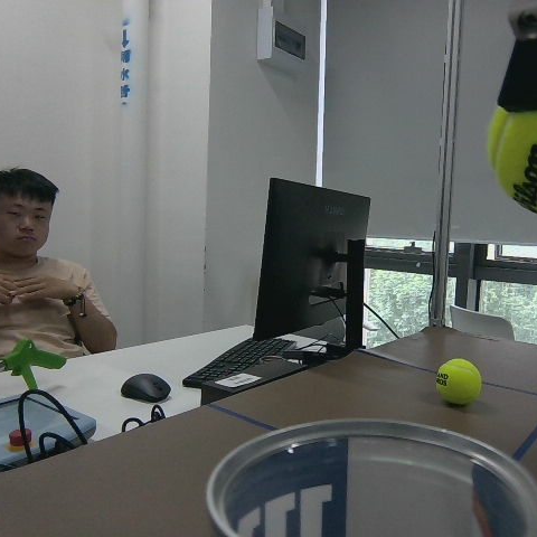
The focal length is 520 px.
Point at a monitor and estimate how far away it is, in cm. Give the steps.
Position in the image: (316, 224)
Opposite edges: (309, 327), (323, 188)
Span in pixels = √((323 - 309)² + (327 - 188)²) = 140 px
Actual span ≈ 31.4 cm
Depth = focal length · actual span / span in pixels = 520 · 31.4 / 140 = 116.6 cm
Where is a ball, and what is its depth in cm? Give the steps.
Position in the image: (457, 377)
Opposite edges: (459, 358), (459, 404)
Span in pixels = 404 - 358 = 46 px
Actual span ≈ 6.8 cm
Depth = focal length · actual span / span in pixels = 520 · 6.8 / 46 = 76.9 cm
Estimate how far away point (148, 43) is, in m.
2.424
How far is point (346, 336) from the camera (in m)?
1.198
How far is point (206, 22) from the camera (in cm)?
227.6
